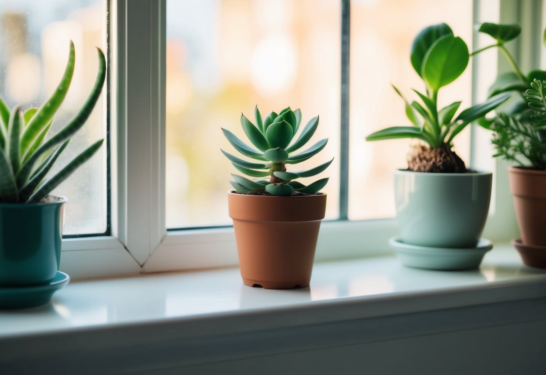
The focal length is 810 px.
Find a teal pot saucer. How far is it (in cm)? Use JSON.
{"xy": [440, 255], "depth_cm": 90.8}
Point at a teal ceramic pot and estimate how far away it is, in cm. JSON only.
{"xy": [442, 207], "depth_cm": 89.8}
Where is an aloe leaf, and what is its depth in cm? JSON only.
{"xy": [68, 127], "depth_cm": 73.3}
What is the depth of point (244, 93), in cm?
96.4
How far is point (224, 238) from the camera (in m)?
0.925
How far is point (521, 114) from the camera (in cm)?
96.9
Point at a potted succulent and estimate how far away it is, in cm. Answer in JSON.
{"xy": [435, 163], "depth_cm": 92.0}
